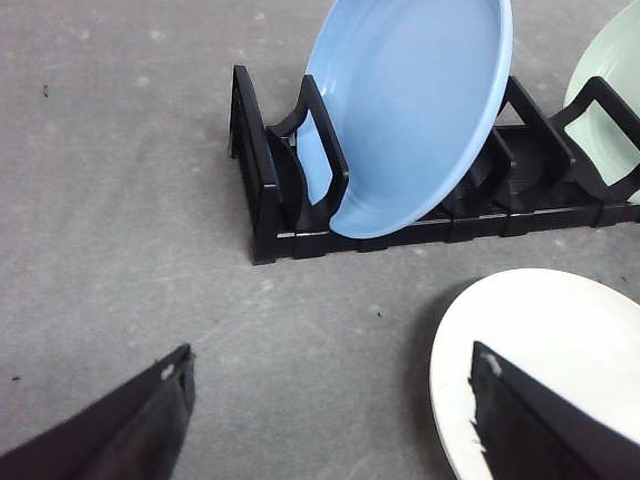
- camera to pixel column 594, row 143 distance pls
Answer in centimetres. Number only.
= 46.5
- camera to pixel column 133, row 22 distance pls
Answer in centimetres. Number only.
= 50.5
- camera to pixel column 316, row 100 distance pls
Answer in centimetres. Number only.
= 35.9
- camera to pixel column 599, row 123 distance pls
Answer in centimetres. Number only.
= 46.0
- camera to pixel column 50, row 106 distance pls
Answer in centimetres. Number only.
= 41.6
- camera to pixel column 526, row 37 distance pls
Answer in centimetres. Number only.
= 63.1
